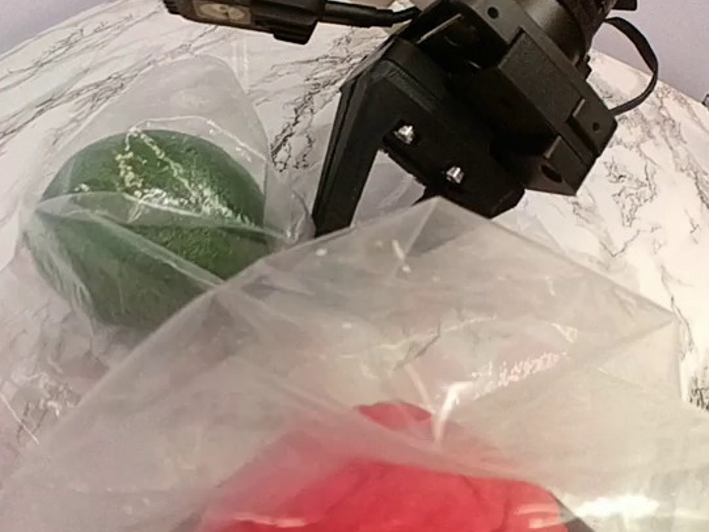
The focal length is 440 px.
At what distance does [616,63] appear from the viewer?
0.407 m

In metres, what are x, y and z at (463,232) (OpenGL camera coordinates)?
(0.044, 0.013, -0.173)

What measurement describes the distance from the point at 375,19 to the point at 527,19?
51 mm

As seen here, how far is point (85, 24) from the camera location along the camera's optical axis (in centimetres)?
37.1

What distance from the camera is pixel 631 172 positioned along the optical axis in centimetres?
25.7

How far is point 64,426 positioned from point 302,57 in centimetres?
29.2

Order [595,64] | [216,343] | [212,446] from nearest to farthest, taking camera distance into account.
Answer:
[212,446], [216,343], [595,64]

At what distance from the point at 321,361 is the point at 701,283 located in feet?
0.702

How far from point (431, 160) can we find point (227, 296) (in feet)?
0.262

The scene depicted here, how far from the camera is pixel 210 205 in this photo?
0.136m

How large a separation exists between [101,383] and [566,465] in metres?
0.167

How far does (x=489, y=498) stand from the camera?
0.078 metres

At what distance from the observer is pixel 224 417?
132 mm

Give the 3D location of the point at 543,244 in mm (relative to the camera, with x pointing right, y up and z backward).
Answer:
(90, 11, -198)

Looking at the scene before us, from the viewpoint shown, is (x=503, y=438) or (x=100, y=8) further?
(x=100, y=8)

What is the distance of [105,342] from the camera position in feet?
0.494

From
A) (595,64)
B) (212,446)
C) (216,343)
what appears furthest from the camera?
(595,64)

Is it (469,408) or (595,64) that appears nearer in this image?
(469,408)

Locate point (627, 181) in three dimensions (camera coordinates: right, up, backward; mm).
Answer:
(178, 57, -249)

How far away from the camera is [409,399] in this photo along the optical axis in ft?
0.465

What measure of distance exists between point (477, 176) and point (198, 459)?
0.125 meters

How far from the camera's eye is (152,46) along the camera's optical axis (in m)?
0.322

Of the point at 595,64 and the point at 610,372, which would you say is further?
the point at 595,64
